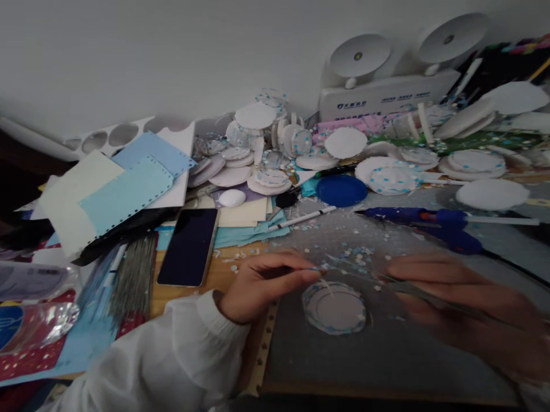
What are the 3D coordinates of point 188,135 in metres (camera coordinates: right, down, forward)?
(-0.171, -0.183, 0.345)

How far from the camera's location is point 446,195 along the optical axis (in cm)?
31.3

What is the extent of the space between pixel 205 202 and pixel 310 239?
0.213 m

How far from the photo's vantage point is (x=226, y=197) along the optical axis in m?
0.325

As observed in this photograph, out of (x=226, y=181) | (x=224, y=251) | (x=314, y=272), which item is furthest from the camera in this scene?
(x=226, y=181)

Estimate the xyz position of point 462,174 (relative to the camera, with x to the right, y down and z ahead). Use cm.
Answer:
(30.6, -6.8, 31.9)

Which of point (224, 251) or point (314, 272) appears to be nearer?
point (314, 272)

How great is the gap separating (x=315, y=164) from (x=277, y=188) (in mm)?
104

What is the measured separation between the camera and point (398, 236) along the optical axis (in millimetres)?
273

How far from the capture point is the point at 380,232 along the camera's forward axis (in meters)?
0.279

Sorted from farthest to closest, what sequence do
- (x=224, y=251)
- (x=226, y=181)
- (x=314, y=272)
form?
1. (x=226, y=181)
2. (x=224, y=251)
3. (x=314, y=272)

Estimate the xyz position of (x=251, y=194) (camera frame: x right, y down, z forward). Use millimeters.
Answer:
(-44, -28, 341)

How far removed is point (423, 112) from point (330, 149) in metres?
0.134

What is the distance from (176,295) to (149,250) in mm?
114

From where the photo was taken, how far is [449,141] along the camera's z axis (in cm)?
33.5

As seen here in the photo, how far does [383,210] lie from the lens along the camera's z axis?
25.4cm

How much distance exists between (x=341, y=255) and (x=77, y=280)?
42.5 cm

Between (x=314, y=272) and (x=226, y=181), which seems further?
(x=226, y=181)

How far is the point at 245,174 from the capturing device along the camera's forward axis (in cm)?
35.8

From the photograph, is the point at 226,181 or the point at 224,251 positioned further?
the point at 226,181

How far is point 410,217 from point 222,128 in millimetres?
430

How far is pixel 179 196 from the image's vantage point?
297mm

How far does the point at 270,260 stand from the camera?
19.2cm
